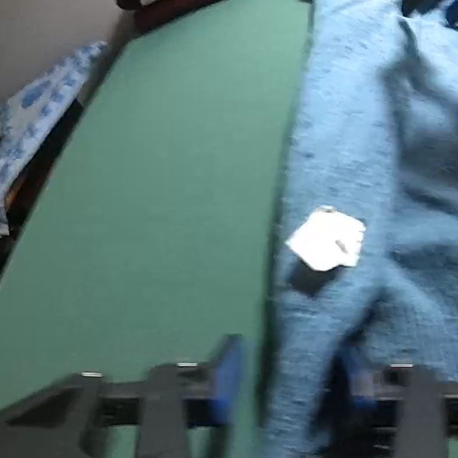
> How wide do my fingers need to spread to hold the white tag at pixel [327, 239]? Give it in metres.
0.030 metres
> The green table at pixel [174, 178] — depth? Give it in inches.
11.8 inches
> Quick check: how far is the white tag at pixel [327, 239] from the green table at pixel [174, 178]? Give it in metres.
0.158 metres
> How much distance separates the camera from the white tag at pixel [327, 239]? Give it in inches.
7.2 inches
